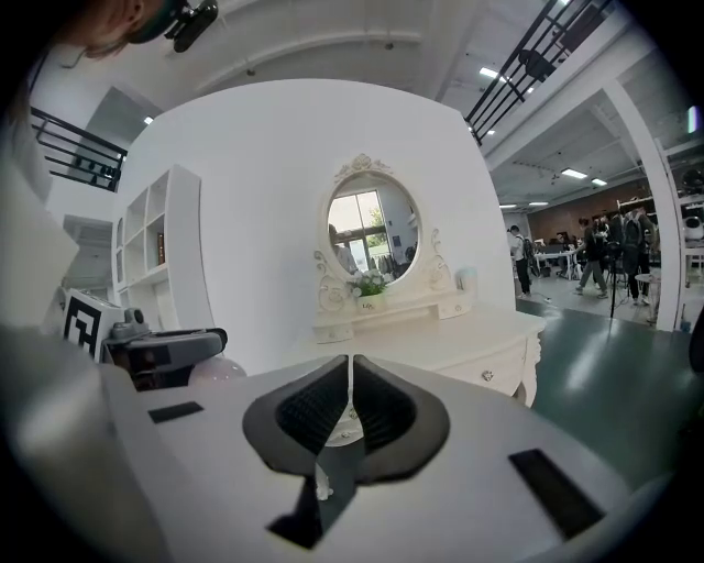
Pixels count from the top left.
Seen from the camera, the point at (448, 186) lies at a depth of 75 cm.
The point at (334, 139) has a depth from the camera of 75 cm.
The distance from the camera to the point at (470, 238) comes out to 76 cm.
